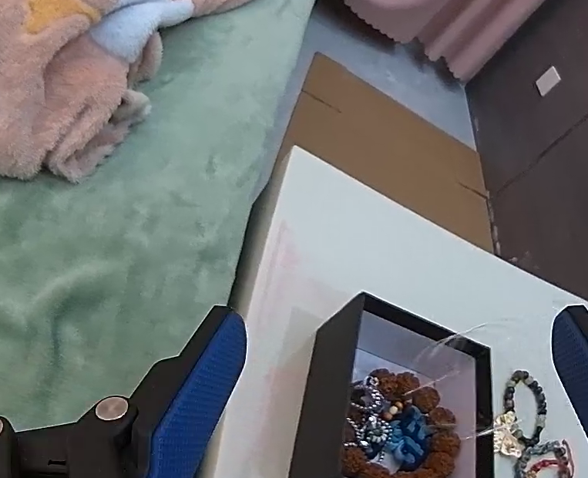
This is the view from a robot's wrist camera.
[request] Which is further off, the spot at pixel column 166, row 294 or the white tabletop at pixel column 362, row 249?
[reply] The white tabletop at pixel column 362, row 249 is further away.
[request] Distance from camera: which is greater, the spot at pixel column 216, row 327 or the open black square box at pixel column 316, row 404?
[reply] The more distant is the open black square box at pixel column 316, row 404.
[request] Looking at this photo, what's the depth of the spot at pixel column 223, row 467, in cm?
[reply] It's about 23.6 centimeters away.
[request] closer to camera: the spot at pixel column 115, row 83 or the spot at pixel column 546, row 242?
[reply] Pretty sure it's the spot at pixel column 115, row 83.
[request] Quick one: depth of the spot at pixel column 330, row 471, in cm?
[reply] Around 21.3 centimeters.
